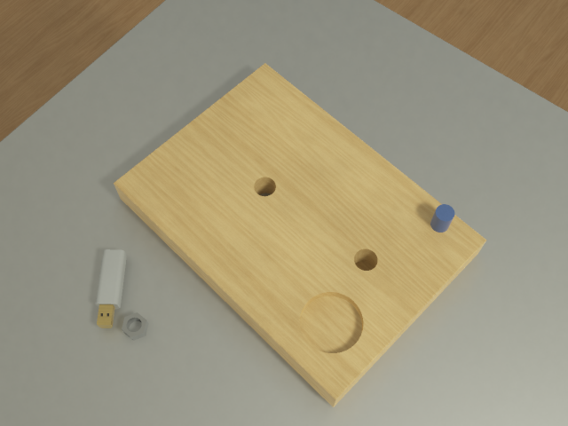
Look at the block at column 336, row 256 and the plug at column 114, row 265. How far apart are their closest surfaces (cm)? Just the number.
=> 2.2
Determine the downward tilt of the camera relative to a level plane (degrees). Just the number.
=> 63
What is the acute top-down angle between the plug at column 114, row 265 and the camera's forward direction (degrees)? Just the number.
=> 1
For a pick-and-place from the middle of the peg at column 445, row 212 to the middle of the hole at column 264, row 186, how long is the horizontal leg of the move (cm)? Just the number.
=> 10.6
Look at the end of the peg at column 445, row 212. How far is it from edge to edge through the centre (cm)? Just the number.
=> 1.1
